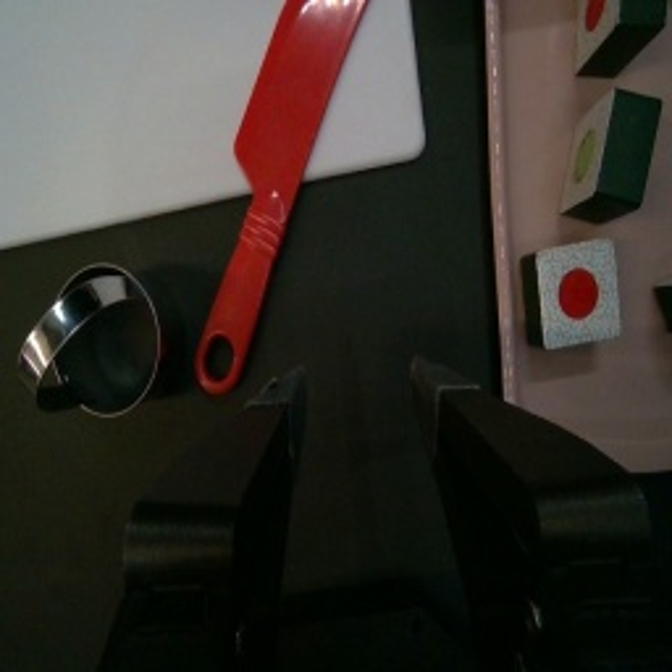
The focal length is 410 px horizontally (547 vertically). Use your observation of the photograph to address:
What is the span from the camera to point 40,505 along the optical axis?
0.760ft

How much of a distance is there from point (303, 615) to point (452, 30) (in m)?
0.251

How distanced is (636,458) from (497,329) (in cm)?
8.8

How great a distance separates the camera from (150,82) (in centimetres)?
22.2

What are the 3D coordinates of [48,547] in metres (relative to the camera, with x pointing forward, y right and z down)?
(0.232, -0.165, 0.090)

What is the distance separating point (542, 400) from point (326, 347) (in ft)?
0.381

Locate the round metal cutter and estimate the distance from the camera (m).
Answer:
(93, 342), 0.224 m

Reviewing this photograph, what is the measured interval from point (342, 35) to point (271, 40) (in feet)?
0.122

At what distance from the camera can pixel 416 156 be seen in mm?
216

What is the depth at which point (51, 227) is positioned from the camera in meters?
0.226

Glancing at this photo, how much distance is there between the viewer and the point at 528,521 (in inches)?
2.88

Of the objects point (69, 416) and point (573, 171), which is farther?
point (69, 416)

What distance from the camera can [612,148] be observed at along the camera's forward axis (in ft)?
0.587

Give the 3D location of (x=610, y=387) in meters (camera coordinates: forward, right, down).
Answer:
(0.214, 0.143, 0.020)

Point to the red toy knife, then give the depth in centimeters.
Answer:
(284, 145), 21.5 centimeters

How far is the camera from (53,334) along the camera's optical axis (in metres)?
0.173

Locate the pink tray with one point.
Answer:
(523,145)

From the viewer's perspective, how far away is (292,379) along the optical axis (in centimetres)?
13.4

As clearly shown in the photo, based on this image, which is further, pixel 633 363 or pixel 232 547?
pixel 633 363

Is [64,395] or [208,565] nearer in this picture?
[208,565]
